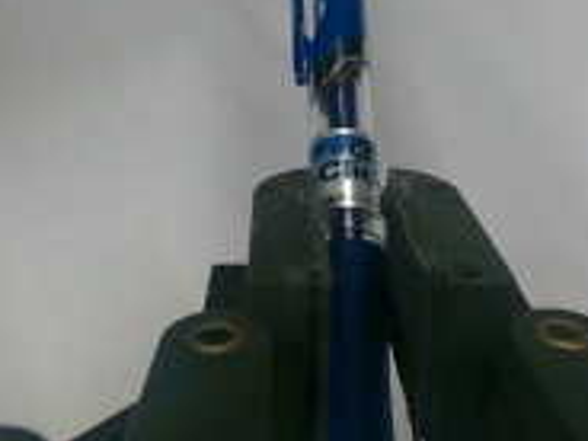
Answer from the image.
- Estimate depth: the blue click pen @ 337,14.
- About 11.4 centimetres.
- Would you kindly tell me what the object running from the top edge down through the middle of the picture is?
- It is a blue pen.
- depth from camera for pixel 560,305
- About 14.4 centimetres.
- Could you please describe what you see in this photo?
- A blue pen with a clear section and a printed label stands upright between two dark gripper fingers. The gripper has brass-coloured rings at its joints. Behind everything is a plain, light grey surface.
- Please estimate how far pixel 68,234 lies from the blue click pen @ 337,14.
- About 8.5 centimetres.
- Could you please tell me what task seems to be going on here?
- Gripping or holding a pen.
